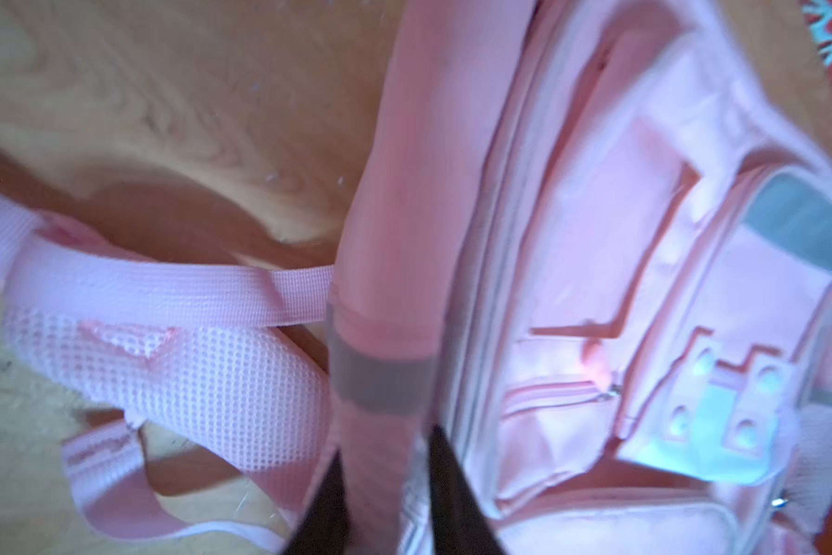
<question>how far should the hand go to the side and up or down to be in front of the strap located at (172,296)</question>
<answer>Aiming the tool tip at the strap located at (172,296) without moving forward requires 9.2 cm left and 1.8 cm up.</answer>
<question>Teleop check — nudging the hand 3 cm forward, would it still be short of the strap located at (172,296)? Yes or no?</question>
<answer>yes</answer>
